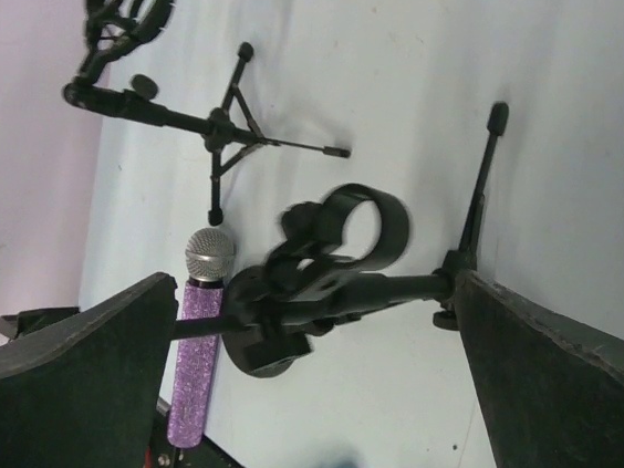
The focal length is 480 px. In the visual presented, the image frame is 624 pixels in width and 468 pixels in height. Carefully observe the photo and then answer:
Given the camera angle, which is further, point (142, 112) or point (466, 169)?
point (142, 112)

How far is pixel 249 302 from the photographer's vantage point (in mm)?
182

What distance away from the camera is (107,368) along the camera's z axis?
101mm

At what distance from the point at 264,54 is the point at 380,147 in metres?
0.190

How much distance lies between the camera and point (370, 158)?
1.309 ft

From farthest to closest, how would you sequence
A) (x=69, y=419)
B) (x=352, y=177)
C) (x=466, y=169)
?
1. (x=352, y=177)
2. (x=466, y=169)
3. (x=69, y=419)

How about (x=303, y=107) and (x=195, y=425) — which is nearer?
(x=303, y=107)

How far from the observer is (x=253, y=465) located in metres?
0.483

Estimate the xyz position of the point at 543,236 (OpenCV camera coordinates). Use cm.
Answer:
(14.9, 0.1, 30.3)

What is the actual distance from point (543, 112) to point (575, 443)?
0.898ft

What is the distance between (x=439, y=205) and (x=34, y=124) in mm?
684

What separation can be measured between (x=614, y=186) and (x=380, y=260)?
199 millimetres

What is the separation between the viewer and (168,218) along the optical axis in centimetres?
61.6

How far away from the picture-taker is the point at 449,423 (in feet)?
1.118

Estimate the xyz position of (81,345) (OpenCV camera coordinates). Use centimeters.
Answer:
(-4.3, 2.1, 9.0)

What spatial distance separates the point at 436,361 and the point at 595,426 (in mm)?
286

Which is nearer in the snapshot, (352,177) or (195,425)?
(352,177)

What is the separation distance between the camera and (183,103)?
23.76 inches

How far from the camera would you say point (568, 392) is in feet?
0.274

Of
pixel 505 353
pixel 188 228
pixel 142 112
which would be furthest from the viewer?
pixel 188 228

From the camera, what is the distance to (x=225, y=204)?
534 mm

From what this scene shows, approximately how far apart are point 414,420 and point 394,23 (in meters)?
0.317

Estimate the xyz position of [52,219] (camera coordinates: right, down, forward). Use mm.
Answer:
(-436, -25, 799)
